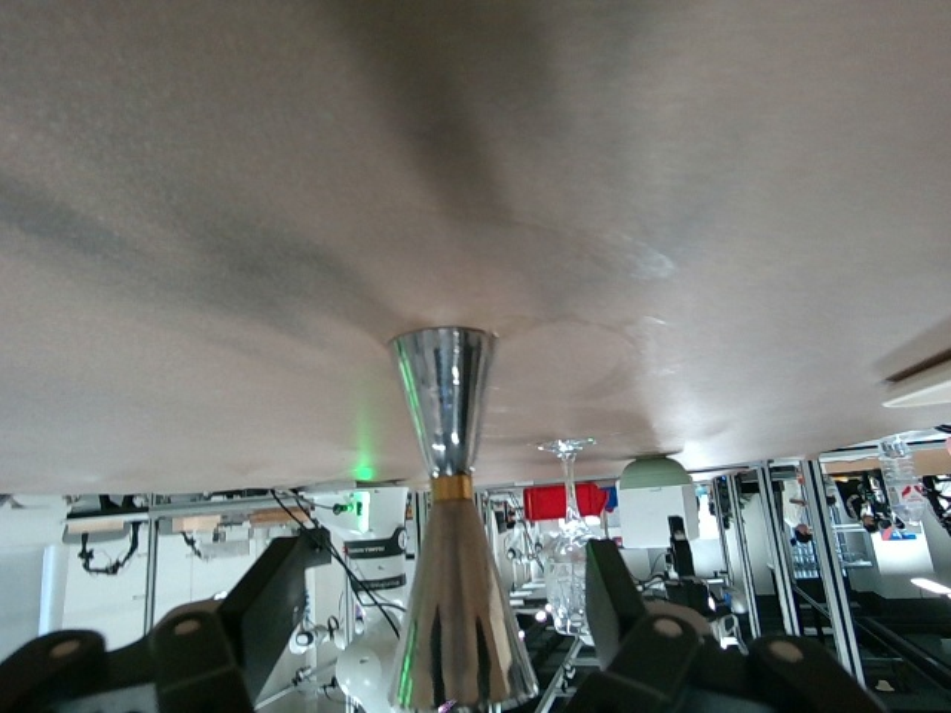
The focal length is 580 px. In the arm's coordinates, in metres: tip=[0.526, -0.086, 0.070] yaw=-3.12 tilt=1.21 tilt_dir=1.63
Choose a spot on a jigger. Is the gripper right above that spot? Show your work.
Jigger: at (446, 492)
Spot straight below the gripper: (423, 319)
Error right in the picture: about 0.000 m
Error up in the picture: about -0.029 m
Picture right, in the arm's axes = (cos(yaw), sin(yaw)) = (cos(-3.12), sin(-3.12)) = (-1.000, -0.022)
Picture up, in the arm's axes = (-sin(yaw), cos(yaw)) = (0.022, -1.000)
Move = error right * picture right + error up * picture up = 0.000 * (-1.000, -0.022) + (-0.029) * (0.022, -1.000) = (-0.001, 0.029) m
Goal = tip + move = (0.526, -0.086) + (-0.001, 0.029) = (0.525, -0.057) m
Distance to move = sqrt((-0.001)^2 + 0.029^2) = 0.029 m
Lined up (within 0.02 m)? 0.029 >= 0.02, so no
